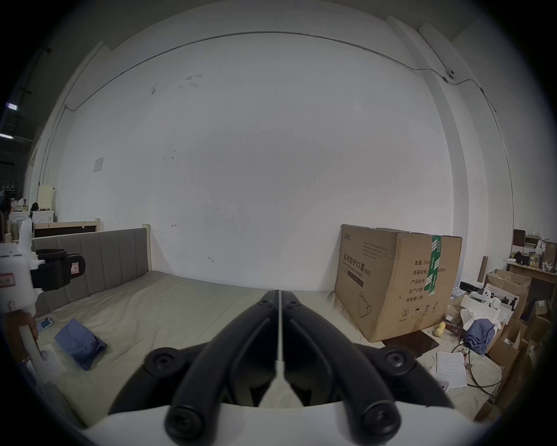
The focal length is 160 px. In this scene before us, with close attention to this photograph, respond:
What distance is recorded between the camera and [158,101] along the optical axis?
106.5 centimetres

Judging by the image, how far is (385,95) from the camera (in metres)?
1.06

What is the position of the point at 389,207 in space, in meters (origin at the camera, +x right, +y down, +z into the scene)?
(0.880, -0.127, 1.110)

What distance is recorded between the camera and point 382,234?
24.13 inches

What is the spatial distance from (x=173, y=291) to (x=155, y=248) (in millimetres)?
506

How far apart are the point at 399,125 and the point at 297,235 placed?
1404 mm

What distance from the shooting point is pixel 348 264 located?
944 millimetres

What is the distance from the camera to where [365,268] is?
72.5cm

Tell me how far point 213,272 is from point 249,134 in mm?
1055

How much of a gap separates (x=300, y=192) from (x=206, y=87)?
1296mm

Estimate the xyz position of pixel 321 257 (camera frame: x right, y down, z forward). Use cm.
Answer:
(30.8, 24.2, 113.2)

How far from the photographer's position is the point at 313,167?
3.632 feet

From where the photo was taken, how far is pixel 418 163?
1.08 metres

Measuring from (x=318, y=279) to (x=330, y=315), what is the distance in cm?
36.3

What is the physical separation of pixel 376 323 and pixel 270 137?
1.28 meters

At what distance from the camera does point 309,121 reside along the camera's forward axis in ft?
3.58

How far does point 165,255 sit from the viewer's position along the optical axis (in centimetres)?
112.4

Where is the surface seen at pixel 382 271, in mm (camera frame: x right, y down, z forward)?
(433, 199, 582)
